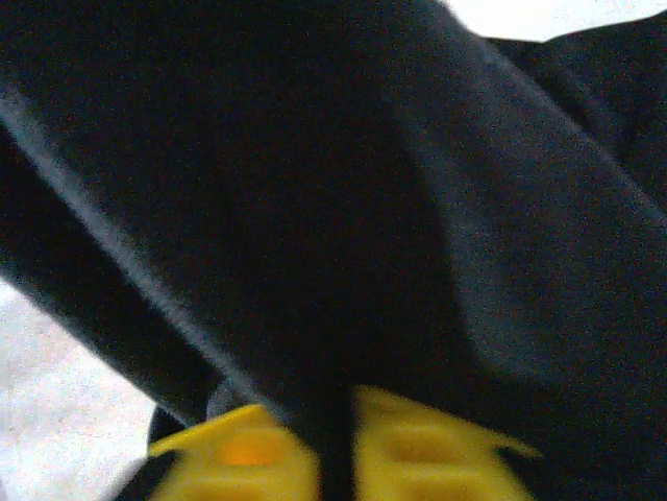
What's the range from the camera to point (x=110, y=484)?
I'd estimate 24.9 cm.
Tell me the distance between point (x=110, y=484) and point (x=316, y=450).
About 25.3 cm, straight-line.
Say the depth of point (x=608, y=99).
Close to 26.4 cm.
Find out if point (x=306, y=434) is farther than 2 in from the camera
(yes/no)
Yes
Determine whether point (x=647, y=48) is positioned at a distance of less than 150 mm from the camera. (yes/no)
No
